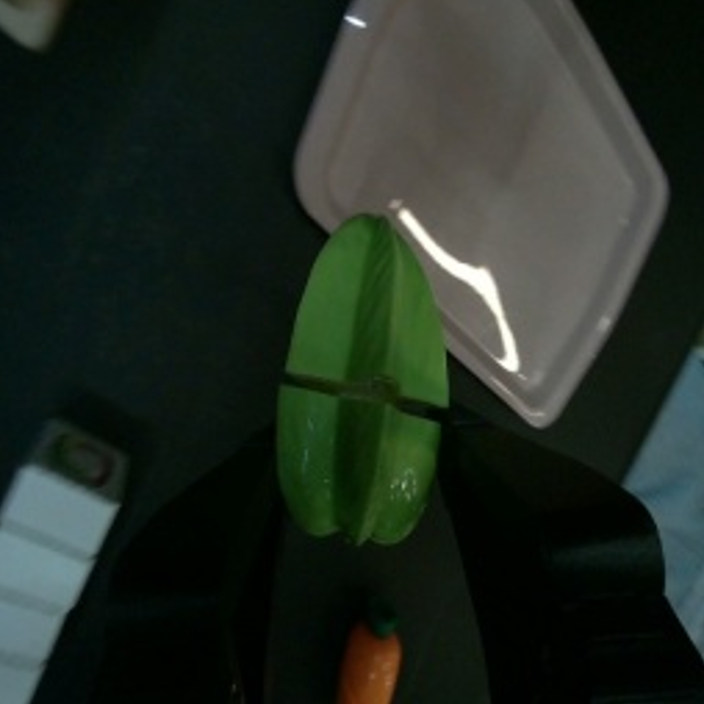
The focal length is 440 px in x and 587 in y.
The point at (533,275) sits 26.4 cm from the camera.
The camera's distance to the salmon-pink plate at (511,164) comes out to 23.9 cm.
The actual distance between the point at (356,54) and the salmon-pink plate at (511,164) is close to 10.0 cm.
The camera is separated from the point at (666,447) by 36.6 cm.
Seen from the camera, the point at (356,54) lies at a depth of 19.3 cm.
The depth at the point at (281,76) is 18.5 cm.
